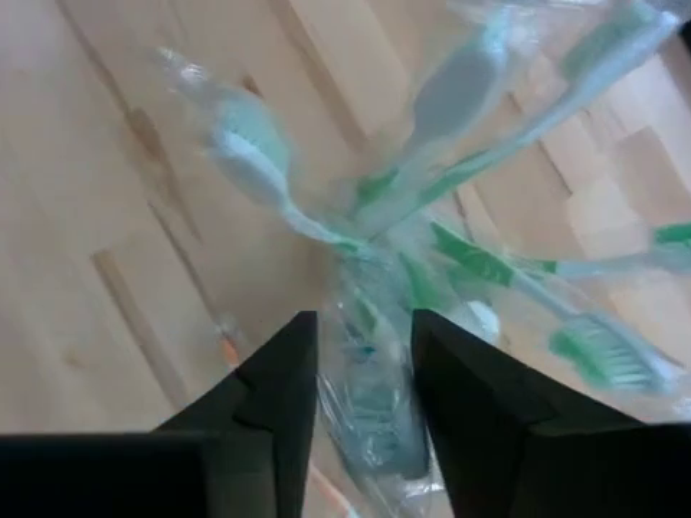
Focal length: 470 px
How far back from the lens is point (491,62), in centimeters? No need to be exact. Around 9 centimeters
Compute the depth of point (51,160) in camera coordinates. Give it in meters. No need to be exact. Around 0.26 meters
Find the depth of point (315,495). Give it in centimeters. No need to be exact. Around 27 centimeters
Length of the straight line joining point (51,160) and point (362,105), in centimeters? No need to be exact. Around 18 centimeters
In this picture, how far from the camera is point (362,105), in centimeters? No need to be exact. Around 29 centimeters
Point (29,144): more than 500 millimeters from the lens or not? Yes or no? No
